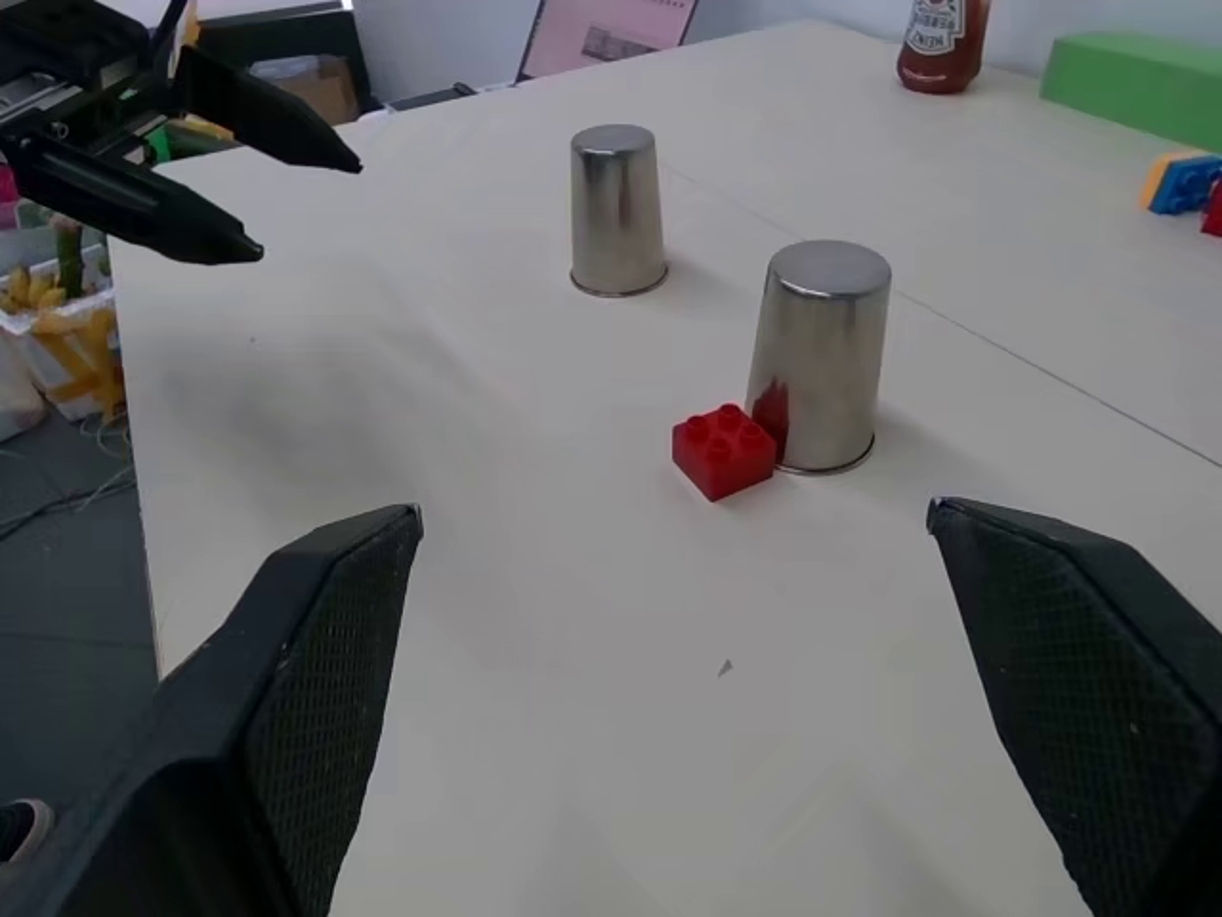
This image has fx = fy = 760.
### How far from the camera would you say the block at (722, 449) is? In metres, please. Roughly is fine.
Approximately 0.29 metres.

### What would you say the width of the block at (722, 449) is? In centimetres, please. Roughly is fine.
Approximately 4 centimetres.

